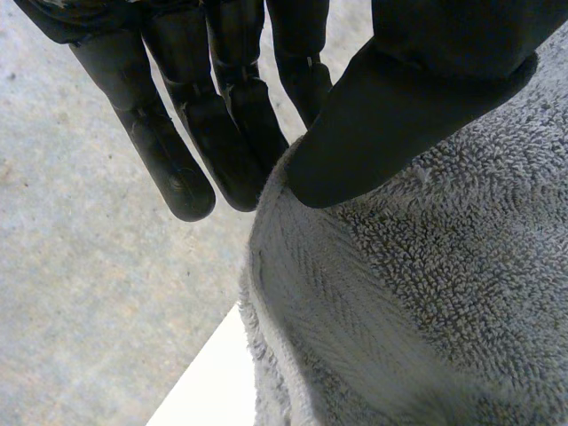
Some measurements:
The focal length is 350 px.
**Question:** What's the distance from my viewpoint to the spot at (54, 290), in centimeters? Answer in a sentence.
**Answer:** Looking through the camera, the spot at (54, 290) is about 52.5 cm away.

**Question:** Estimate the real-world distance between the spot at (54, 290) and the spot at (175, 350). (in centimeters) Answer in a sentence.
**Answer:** Measured point to point, the spot at (54, 290) and the spot at (175, 350) are 21.0 cm apart.

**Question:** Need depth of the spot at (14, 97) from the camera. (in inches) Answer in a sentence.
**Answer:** The camera is separated from the spot at (14, 97) by 20.1 in.

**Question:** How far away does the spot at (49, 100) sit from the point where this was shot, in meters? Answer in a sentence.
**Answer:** The spot at (49, 100) lies at roughly 0.526 m from the camera.

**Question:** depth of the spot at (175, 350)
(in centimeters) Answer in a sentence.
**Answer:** In this image, the depth of the spot at (175, 350) is roughly 58.7 cm.

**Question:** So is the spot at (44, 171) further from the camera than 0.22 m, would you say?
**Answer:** yep

